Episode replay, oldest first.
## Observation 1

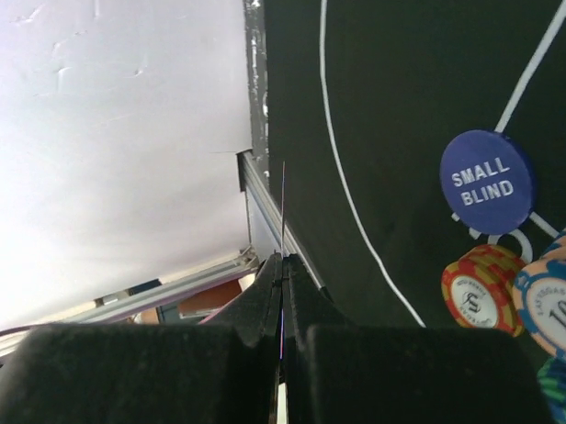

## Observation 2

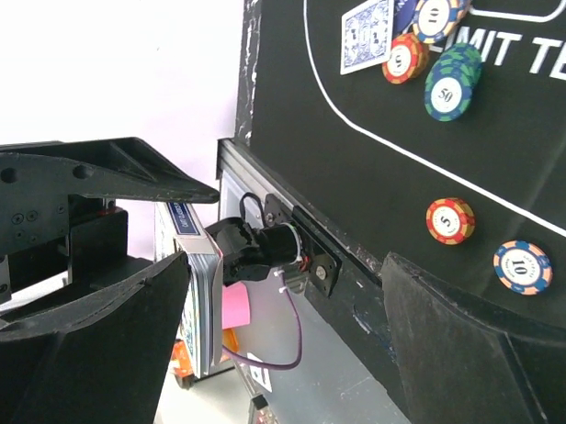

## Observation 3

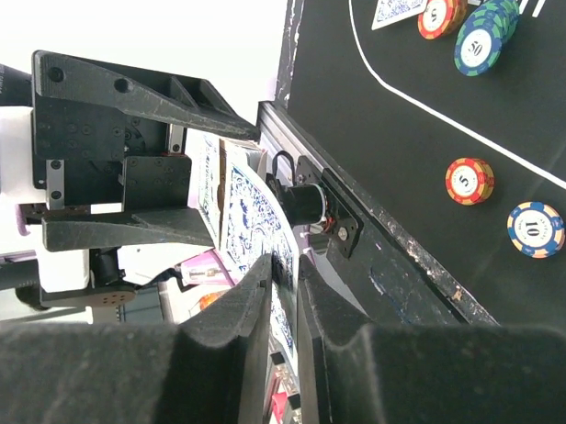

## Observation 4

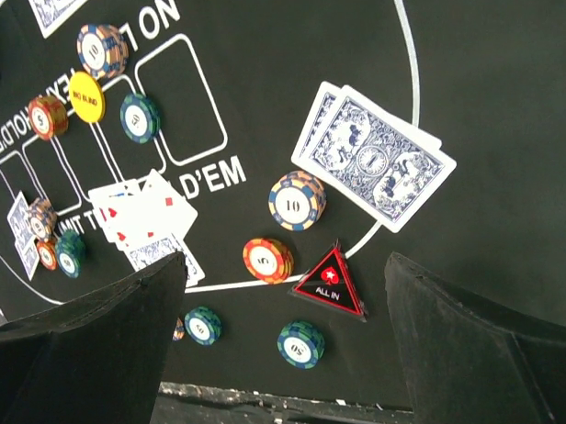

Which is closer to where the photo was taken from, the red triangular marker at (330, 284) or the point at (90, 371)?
The point at (90, 371).
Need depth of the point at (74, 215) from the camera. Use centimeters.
The camera is 44.1 centimeters from the point at (74, 215).
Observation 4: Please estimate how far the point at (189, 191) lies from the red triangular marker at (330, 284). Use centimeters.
They're about 15.3 centimeters apart.
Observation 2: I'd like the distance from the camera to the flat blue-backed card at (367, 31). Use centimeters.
Roughly 36.0 centimeters from the viewpoint.
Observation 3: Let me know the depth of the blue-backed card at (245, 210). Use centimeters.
Close to 16.0 centimeters.
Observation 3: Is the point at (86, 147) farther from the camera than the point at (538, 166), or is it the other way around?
The point at (538, 166), by depth.
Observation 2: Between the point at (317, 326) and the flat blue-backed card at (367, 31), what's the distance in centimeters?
It's about 41.1 centimeters.
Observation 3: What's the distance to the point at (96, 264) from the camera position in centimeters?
About 52.5 centimeters.
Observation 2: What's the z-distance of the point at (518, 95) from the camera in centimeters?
The point at (518, 95) sits about 25.8 centimeters away.
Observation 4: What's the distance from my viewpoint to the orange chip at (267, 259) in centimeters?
30.1 centimeters.
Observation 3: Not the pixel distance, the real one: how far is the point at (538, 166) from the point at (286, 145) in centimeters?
46.8 centimeters or so.
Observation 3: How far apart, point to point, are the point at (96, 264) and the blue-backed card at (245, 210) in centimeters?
Somewhere around 45.2 centimeters.
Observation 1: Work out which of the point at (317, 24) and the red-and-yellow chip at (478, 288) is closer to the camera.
The red-and-yellow chip at (478, 288) is nearer.
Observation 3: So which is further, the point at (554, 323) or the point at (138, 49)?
That would be the point at (138, 49).
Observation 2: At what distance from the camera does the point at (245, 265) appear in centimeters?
Roughly 47.2 centimeters.
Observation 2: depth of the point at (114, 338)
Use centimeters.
The depth is 8.5 centimeters.
